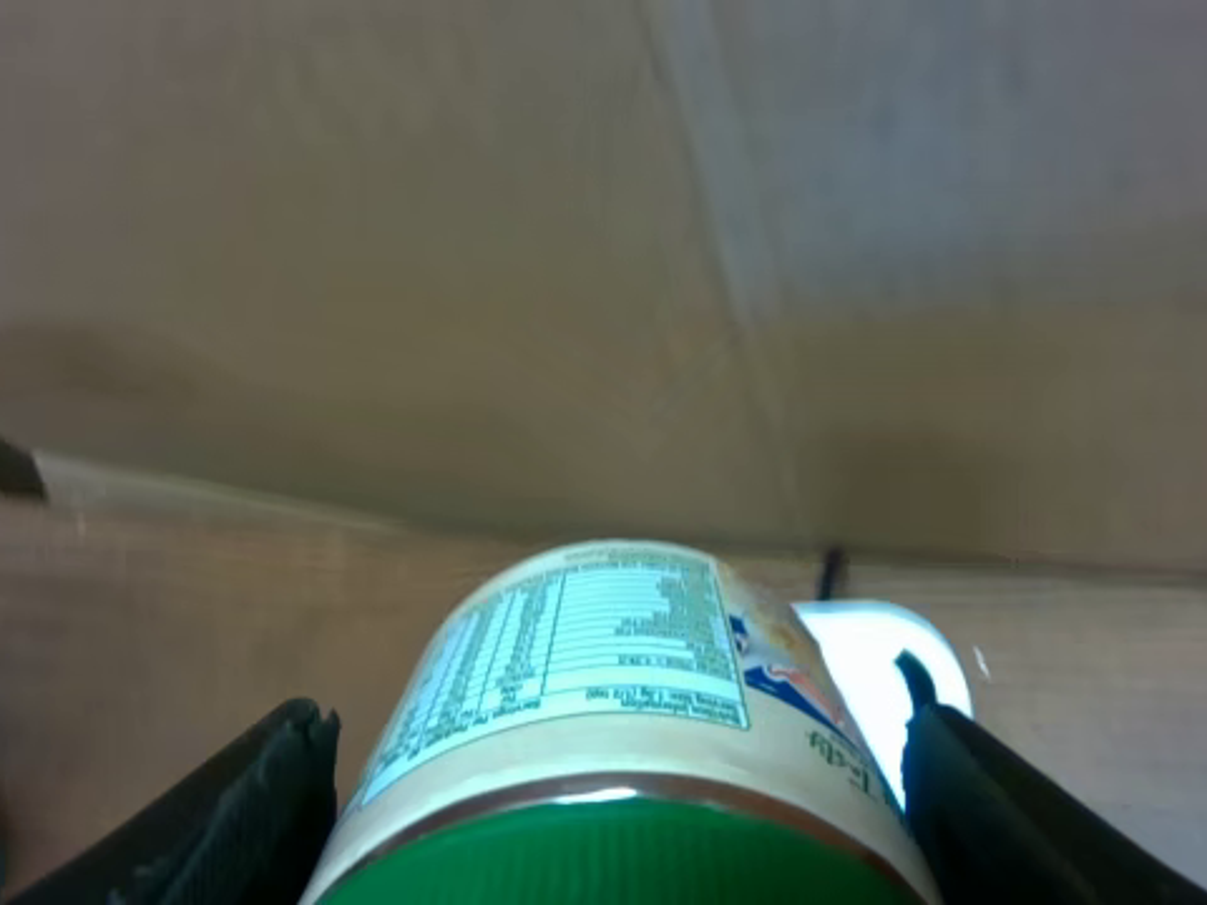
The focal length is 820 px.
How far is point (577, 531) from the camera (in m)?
0.384
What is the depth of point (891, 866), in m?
0.068
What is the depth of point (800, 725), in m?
0.076
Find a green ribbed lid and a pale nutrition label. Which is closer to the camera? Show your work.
Green ribbed lid: pixel (624, 853), depth: about 6.1 cm
Pale nutrition label: pixel (602, 639), depth: about 8.3 cm
Depths: 6.1 < 8.3
Closer to the camera: green ribbed lid
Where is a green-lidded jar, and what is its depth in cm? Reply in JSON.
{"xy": [624, 762], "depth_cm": 6.7}
